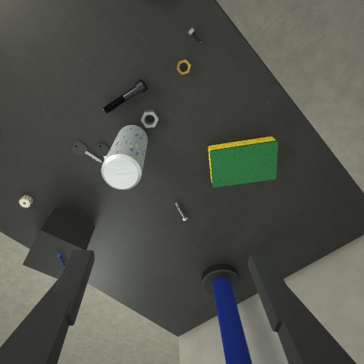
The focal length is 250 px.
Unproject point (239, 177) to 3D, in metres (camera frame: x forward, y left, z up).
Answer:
(0.460, -0.101, 0.009)

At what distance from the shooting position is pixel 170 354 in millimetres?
2287

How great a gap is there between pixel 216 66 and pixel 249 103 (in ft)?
0.265

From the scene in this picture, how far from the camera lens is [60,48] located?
36.5 cm

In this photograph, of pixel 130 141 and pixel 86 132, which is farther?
pixel 86 132

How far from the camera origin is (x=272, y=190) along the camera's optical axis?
0.510m

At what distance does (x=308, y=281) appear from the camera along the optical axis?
0.609 meters

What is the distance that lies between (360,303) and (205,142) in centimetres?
42.9

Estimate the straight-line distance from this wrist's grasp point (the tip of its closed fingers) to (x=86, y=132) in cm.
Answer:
36.7

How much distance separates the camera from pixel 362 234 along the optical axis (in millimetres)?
577

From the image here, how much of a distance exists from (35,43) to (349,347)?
732 millimetres

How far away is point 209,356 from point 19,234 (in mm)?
553

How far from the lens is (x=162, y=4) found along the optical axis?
0.349 metres

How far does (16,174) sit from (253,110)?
45.0 cm

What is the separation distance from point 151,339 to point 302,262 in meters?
2.020

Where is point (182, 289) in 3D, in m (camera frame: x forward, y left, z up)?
(0.643, 0.001, -0.270)

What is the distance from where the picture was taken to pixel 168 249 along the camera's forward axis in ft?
1.885

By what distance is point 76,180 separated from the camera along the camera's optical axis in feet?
1.557

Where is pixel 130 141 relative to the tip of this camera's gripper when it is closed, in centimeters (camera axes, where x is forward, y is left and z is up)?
(23.3, 7.0, 9.6)

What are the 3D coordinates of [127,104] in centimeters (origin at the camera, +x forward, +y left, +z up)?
(41.2, 9.0, 12.8)

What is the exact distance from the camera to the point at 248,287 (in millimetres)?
649
